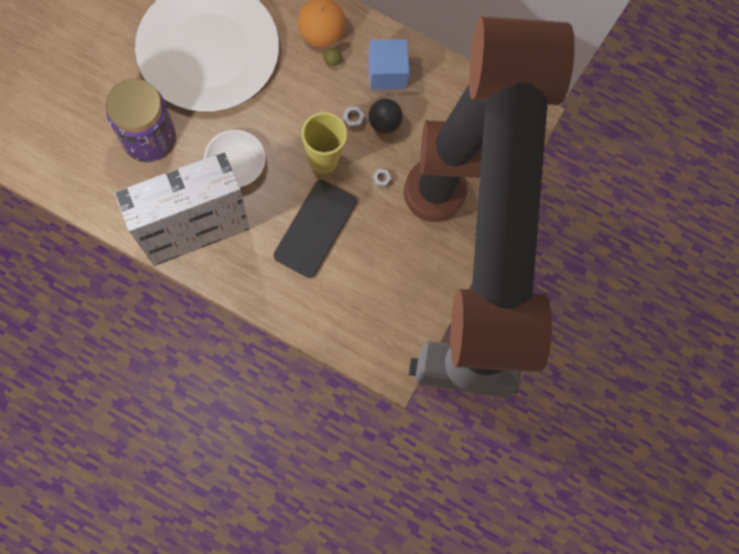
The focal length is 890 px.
<question>Give me the depth of point x=475, y=364.
(a) 5 ft
(b) 3 ft</question>
<answer>(b) 3 ft</answer>
<question>Depth of the plate at x=207, y=51 from the viewer?
(a) 7 ft
(b) 5 ft
(c) 15 ft
(d) 10 ft</question>
<answer>(b) 5 ft</answer>
<question>At what distance from the camera does the ball at x=385, y=115 appear?
(a) 3 ft
(b) 1 ft
(c) 5 ft
(d) 8 ft</question>
<answer>(c) 5 ft</answer>
<question>What depth does the camera see the bowl at x=239, y=154 at?
(a) 5 ft
(b) 9 ft</question>
<answer>(a) 5 ft</answer>
<question>Point x=167, y=386 and point x=199, y=185: distance?
(a) 2 ft
(b) 3 ft</question>
<answer>(b) 3 ft</answer>
